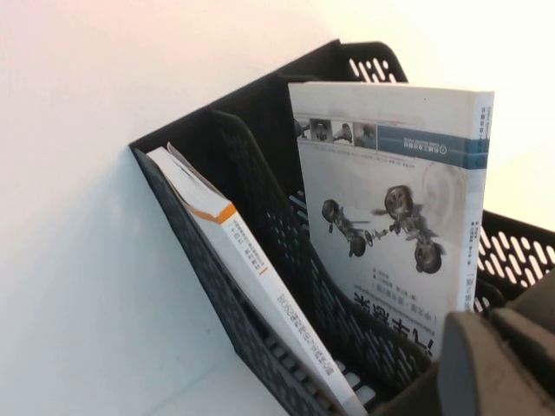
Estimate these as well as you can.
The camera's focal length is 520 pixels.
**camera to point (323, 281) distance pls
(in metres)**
0.487 metres

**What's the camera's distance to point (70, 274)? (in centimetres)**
47.9 centimetres

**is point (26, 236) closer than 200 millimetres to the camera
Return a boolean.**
false

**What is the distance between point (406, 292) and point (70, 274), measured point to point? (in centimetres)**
30.4 centimetres

